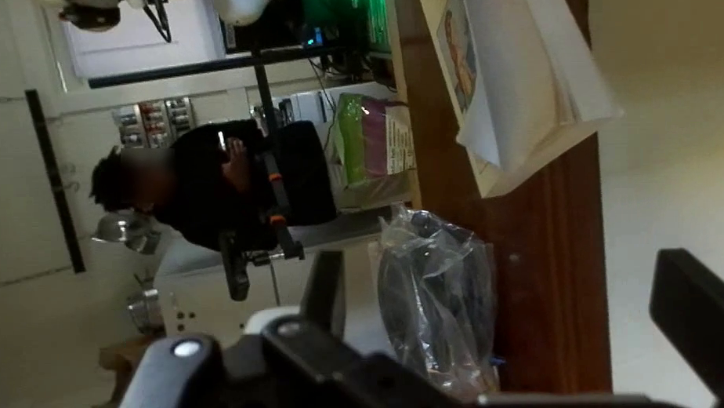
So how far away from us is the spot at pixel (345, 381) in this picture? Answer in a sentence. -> Along the camera's viewing axis, the spot at pixel (345, 381) is 9.2cm out.
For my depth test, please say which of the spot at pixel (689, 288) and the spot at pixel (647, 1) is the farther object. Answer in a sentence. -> Depth comparison of the spot at pixel (689, 288) and the spot at pixel (647, 1): the farther is the spot at pixel (647, 1).
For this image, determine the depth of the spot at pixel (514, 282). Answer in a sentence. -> The spot at pixel (514, 282) sits 42.5cm from the camera.
